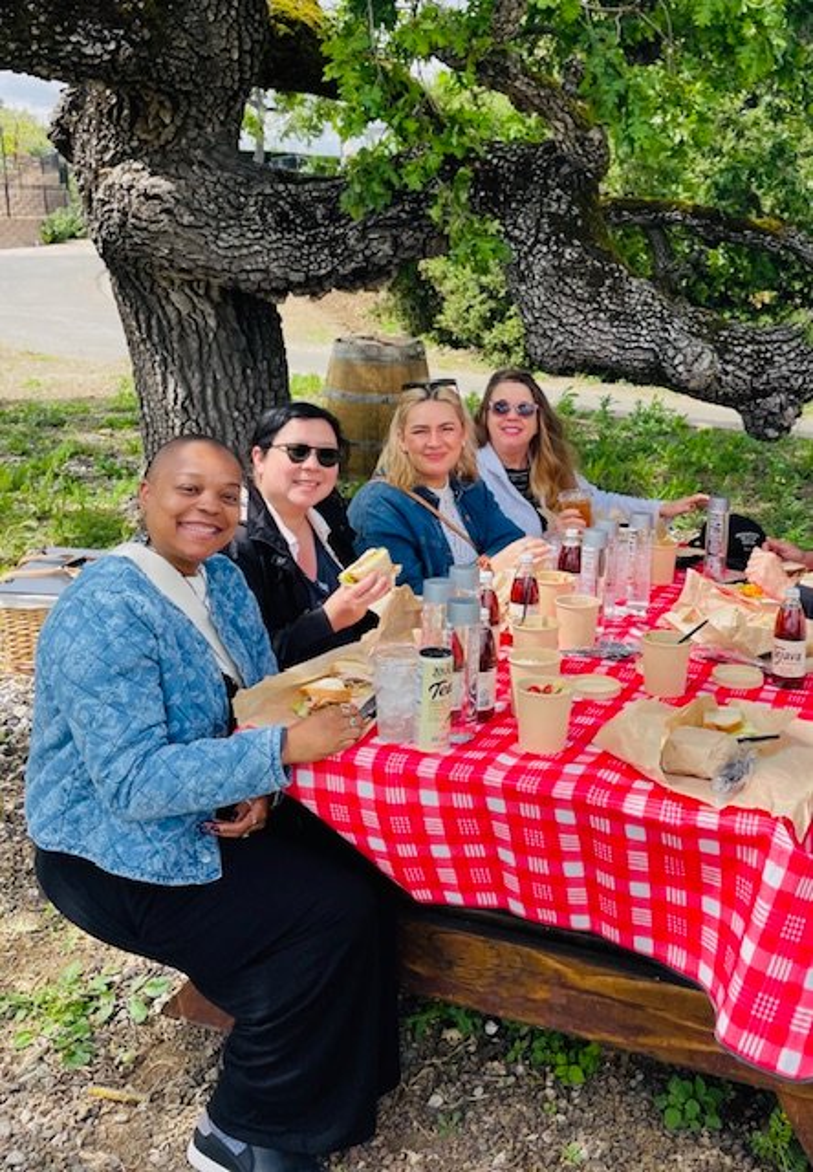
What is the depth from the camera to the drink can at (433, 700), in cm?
265.2
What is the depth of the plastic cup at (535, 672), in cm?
293.8
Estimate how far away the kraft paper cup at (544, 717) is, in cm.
262.9
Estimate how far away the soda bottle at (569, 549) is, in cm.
389.8
